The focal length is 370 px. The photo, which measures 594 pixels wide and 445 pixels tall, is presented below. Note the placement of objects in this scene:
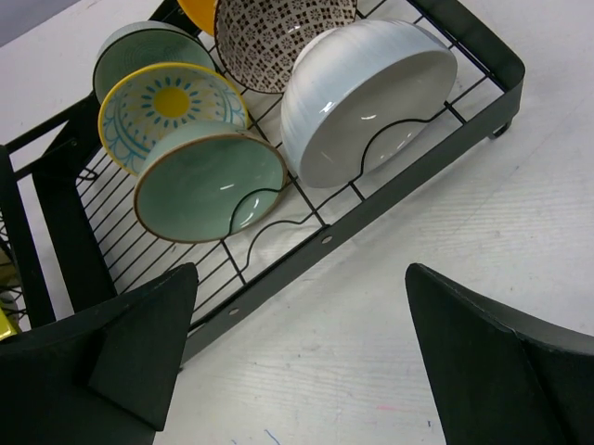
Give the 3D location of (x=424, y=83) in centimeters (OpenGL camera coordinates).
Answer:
(7.5, 9.0, -22.6)

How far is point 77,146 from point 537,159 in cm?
45.2

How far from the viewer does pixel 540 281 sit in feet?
0.788

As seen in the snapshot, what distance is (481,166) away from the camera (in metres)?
0.264

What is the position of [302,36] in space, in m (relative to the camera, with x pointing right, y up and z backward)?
(-0.002, 0.164, -0.310)

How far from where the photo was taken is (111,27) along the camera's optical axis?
0.486 meters

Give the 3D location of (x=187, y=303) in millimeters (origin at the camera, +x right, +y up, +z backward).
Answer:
(-44, -28, -137)

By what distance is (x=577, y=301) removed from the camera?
23.0cm

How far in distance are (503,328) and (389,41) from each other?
0.502 ft

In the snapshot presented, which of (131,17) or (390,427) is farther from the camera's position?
(131,17)

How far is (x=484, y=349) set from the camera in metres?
0.086

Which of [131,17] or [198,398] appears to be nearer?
[198,398]

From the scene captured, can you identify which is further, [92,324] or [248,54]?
[248,54]

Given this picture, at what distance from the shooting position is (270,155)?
27.6 centimetres

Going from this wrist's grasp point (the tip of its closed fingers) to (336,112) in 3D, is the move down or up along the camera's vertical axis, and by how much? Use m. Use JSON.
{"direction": "up", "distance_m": 0.079}

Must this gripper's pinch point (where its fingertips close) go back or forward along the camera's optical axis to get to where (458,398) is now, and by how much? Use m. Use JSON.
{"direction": "back", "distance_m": 0.048}

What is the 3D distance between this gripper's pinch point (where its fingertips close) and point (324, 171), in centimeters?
11.3

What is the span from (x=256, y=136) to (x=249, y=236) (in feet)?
0.391

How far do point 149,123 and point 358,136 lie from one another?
0.655ft

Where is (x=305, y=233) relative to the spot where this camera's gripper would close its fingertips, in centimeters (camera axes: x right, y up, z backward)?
(0.3, 1.4, -17.2)

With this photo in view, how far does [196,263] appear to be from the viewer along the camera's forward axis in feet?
1.153

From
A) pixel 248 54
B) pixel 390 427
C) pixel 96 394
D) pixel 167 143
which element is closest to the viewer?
pixel 96 394

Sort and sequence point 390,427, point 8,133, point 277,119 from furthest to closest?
point 8,133
point 277,119
point 390,427

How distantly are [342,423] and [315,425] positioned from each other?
0.083 feet

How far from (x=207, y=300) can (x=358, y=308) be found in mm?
144

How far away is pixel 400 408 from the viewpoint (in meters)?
0.271

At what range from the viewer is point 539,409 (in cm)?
6.6
